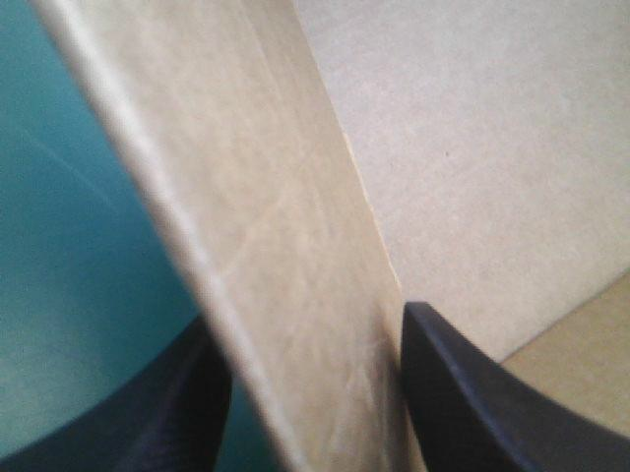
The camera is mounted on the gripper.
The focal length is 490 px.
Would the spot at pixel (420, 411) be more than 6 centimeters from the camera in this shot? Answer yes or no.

Yes

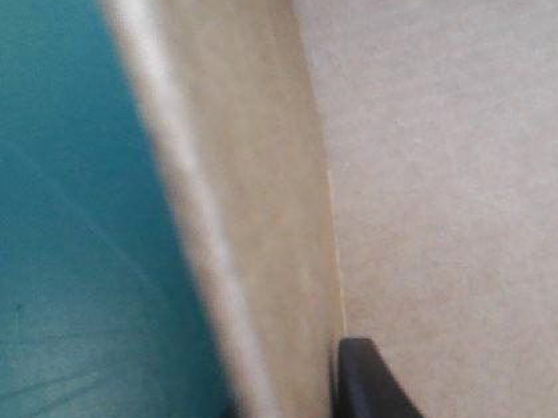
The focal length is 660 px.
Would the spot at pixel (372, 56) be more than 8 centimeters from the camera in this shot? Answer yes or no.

Yes

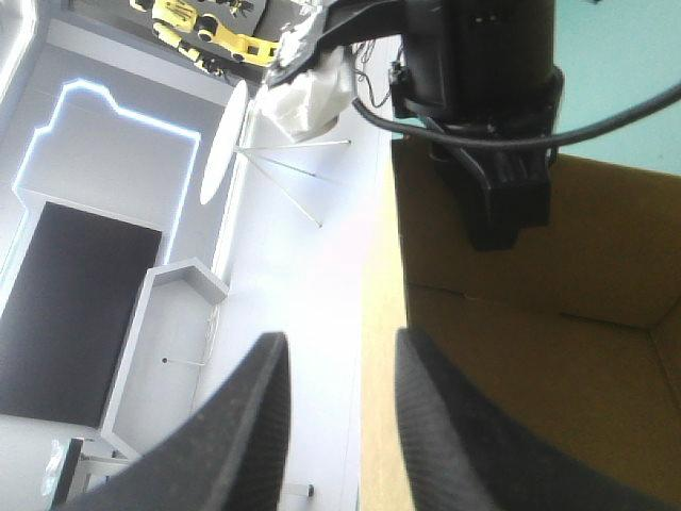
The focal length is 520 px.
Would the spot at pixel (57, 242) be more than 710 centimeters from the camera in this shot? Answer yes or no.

No

